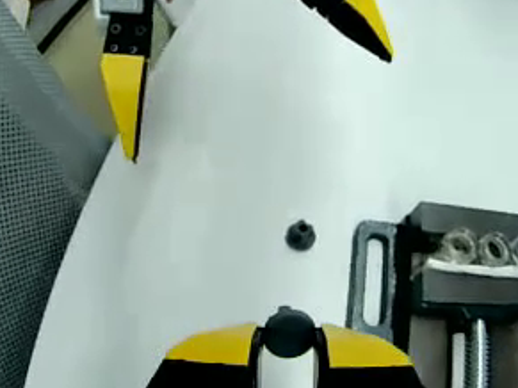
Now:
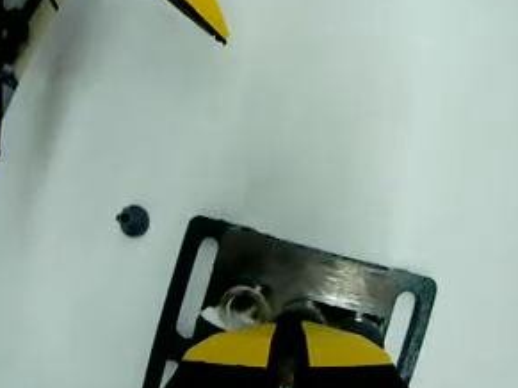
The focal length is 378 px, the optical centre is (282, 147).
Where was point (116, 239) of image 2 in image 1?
[285, 255]
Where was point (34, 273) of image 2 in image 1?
[179, 308]
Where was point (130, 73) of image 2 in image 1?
[258, 122]
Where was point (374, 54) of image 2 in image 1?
[439, 109]
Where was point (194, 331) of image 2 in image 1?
[387, 314]
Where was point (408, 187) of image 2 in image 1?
[488, 188]
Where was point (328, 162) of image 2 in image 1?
[436, 178]
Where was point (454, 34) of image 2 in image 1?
[480, 94]
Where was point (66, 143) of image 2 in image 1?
[202, 178]
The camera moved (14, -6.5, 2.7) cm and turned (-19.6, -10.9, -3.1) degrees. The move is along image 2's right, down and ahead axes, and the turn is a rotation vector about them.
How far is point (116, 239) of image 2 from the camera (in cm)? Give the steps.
Match in image 1: (285, 255)
Lens distortion: too large to triangulate
Depth by eye: about 20.3 cm
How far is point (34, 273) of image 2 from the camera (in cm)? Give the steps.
Match in image 1: (179, 308)
Lens distortion: too large to triangulate
Depth by eye: about 19.8 cm
